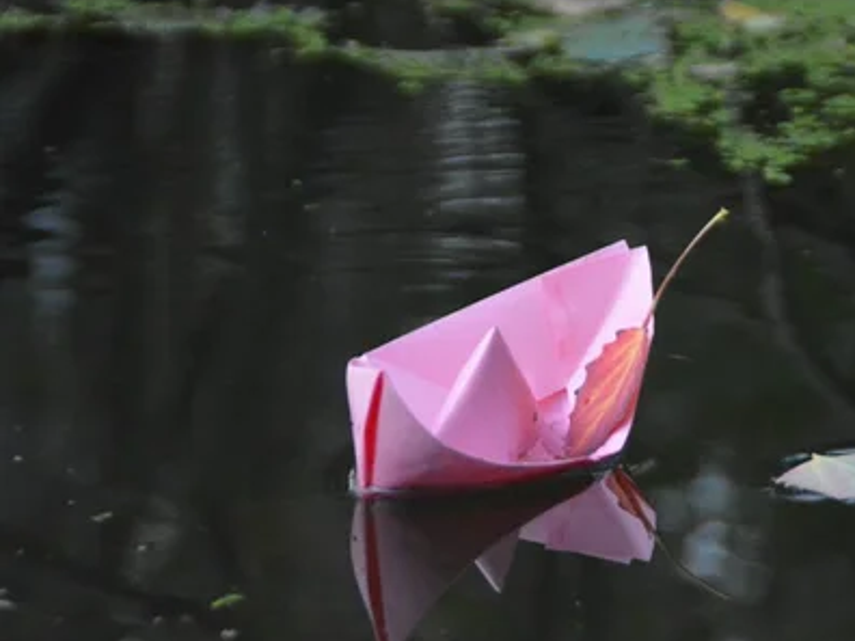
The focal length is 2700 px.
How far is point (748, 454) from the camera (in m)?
0.971
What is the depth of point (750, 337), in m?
1.068
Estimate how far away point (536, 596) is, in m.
0.876
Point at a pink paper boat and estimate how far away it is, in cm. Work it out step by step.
Position in the image: (495, 380)
Edge pixels: (355, 475), (650, 279)
Span in the image = sqrt((650 - 355)**2 + (475 - 279)**2) = 354 px
Physical span ~ 12.2 cm
Depth = focal length * physical span / span in the image = 2700 * 12.2 / 354 = 93.1 cm
